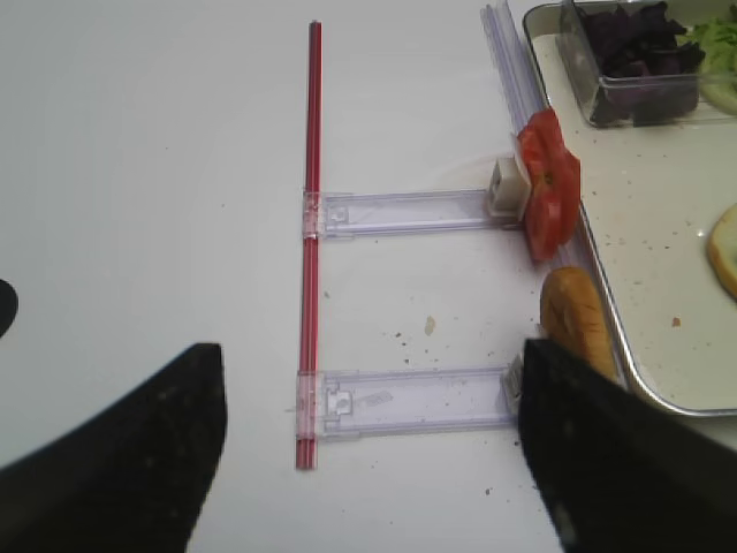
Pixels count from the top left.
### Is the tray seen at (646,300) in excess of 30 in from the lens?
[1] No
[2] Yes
[1] No

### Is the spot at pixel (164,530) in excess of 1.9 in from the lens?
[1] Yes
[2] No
[1] Yes

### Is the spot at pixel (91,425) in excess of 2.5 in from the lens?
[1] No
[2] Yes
[2] Yes

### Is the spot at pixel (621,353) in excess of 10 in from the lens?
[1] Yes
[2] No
[1] Yes

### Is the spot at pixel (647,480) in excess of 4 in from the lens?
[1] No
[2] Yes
[1] No

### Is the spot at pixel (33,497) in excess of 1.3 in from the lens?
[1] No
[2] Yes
[2] Yes

